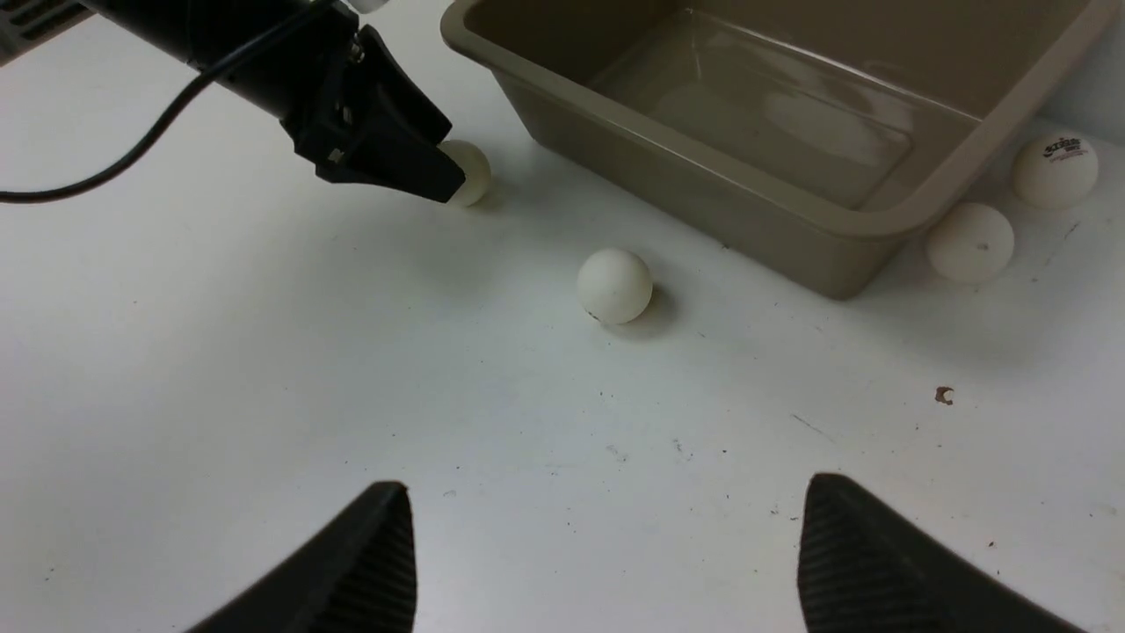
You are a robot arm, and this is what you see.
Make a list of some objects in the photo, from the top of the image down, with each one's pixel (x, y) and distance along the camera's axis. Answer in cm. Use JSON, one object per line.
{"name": "brown plastic bin", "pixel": [812, 139], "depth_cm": 49.6}
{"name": "white ball", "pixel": [1056, 171], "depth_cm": 41.2}
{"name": "white ball", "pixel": [972, 243], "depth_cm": 39.0}
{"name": "white ball", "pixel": [614, 286], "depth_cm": 40.5}

